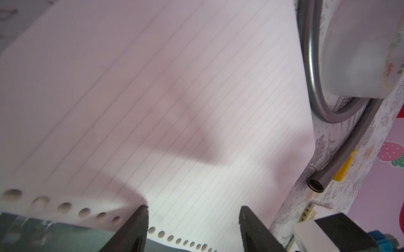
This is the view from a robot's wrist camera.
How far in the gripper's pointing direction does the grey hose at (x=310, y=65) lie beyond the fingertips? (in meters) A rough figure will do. 0.07
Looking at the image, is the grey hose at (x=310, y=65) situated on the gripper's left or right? right
